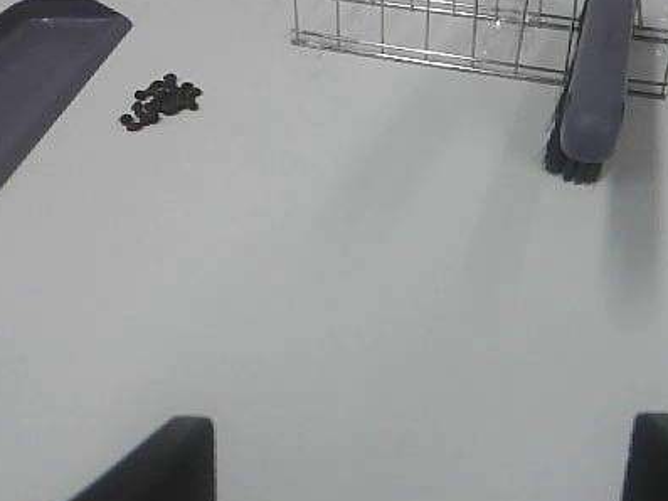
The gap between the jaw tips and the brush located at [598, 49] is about 39 cm.
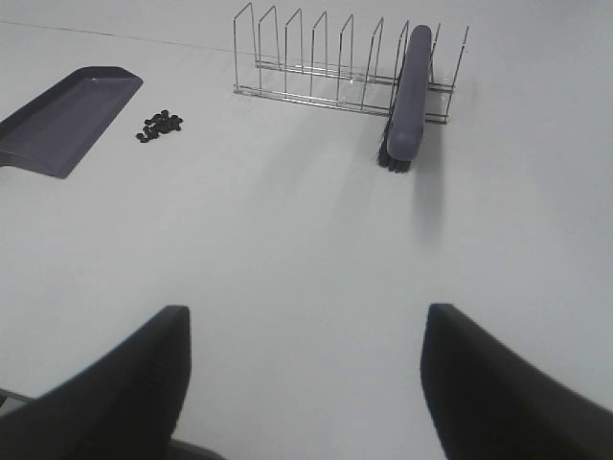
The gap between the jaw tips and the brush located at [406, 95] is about 40 cm.
